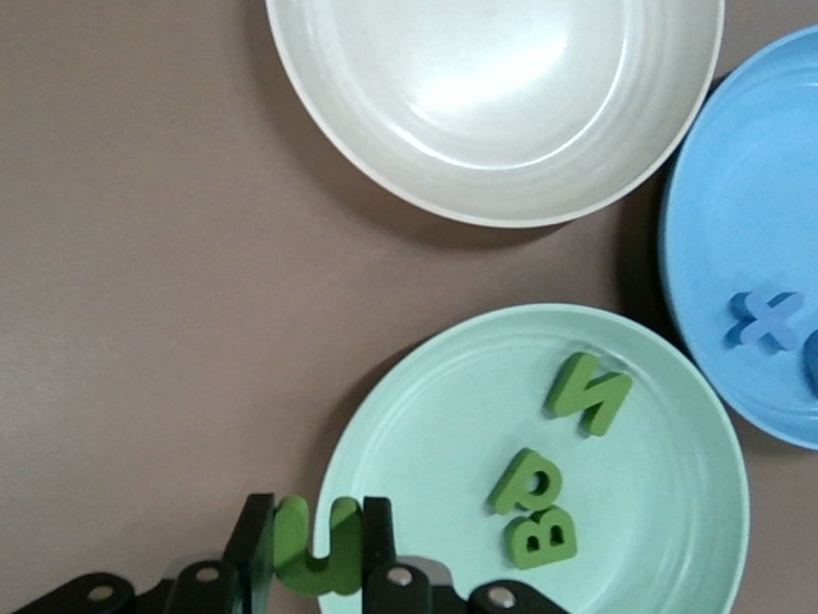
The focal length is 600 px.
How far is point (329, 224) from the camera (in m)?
0.260
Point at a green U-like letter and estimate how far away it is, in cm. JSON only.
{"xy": [304, 573], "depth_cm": 14.7}
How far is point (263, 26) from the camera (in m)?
0.252
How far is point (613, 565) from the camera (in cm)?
28.3
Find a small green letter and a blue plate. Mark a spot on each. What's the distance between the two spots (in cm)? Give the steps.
Small green letter: at (600, 396), depth ≈ 26.9 cm
Blue plate: at (751, 224), depth ≈ 29.1 cm
Gap in the image plane ≈ 11.7 cm
Depth gap = 29.1 - 26.9 = 2.2 cm
Straight-line distance = √(gap in the image plane² + depth gap²) = √(11.7² + 2.2²) = 11.9 cm
